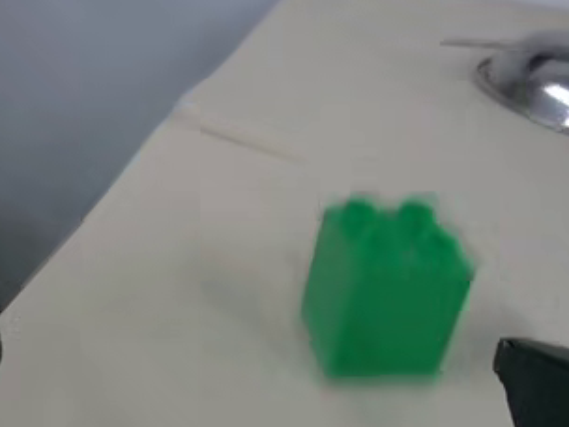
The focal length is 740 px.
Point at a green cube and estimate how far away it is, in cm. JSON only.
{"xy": [390, 274], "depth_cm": 21.3}
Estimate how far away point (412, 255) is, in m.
0.22
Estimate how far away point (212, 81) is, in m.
0.46
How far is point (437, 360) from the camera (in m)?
0.23
